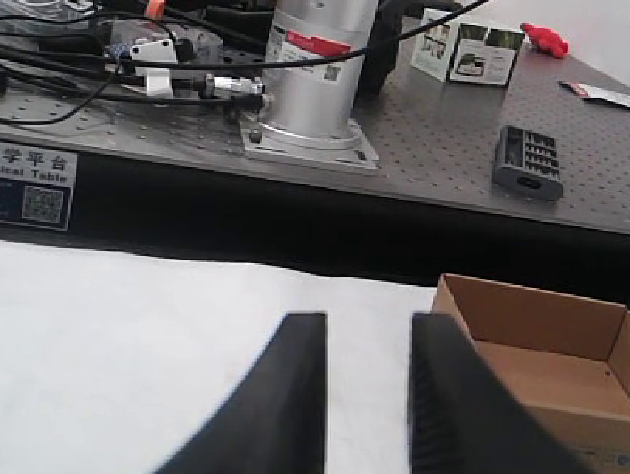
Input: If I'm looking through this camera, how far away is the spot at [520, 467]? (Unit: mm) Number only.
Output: 77
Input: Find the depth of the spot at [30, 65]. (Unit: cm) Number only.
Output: 74.4
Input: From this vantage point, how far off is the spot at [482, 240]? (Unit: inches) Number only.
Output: 28.5
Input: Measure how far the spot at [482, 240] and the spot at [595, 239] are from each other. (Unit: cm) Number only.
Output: 11.7
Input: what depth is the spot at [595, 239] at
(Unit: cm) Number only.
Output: 74.1
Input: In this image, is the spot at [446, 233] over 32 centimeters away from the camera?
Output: yes
